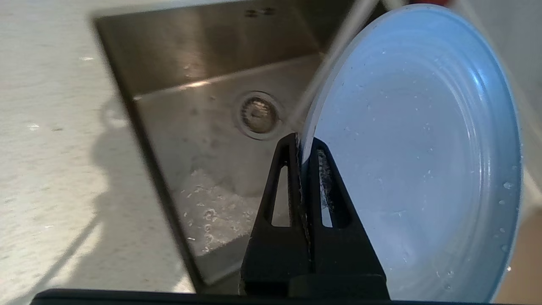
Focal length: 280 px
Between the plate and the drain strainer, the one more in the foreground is the plate.
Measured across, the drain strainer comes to 99 mm.
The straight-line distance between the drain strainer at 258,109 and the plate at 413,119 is 432 mm.
